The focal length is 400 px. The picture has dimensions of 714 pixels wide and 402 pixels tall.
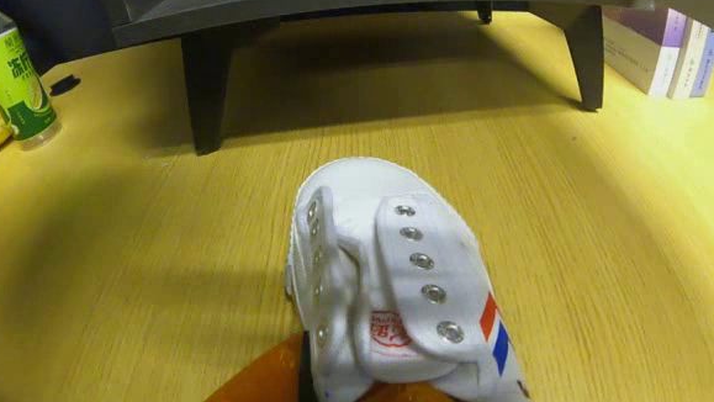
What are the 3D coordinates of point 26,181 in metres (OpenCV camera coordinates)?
(-0.310, -0.014, 0.288)

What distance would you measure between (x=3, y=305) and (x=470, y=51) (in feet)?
1.596

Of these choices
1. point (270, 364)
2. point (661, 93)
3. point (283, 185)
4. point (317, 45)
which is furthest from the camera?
point (317, 45)

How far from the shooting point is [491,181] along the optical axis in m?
0.240

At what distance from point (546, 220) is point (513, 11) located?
1.437 feet

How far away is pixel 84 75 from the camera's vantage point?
484 millimetres

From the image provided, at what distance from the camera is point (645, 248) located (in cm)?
18.8

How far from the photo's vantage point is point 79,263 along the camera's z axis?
0.696ft

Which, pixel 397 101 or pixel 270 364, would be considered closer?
pixel 270 364

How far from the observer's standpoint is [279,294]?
0.192 metres

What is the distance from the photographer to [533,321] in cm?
16.9

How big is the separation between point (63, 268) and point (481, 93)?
35.1 cm

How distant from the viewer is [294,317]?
182 mm

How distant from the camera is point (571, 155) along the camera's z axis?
0.823 feet

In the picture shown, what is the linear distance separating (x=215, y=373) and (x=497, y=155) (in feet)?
0.728

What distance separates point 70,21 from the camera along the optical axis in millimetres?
504

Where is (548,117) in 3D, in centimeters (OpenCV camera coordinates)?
(15.2, -7.2, 28.7)

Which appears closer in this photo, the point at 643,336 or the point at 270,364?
the point at 270,364

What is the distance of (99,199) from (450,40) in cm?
39.5

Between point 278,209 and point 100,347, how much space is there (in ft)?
0.456

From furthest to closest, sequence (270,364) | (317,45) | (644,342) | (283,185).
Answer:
(317,45)
(283,185)
(644,342)
(270,364)

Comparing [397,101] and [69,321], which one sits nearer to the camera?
[69,321]

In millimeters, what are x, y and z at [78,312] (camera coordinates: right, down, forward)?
(-157, 78, 184)
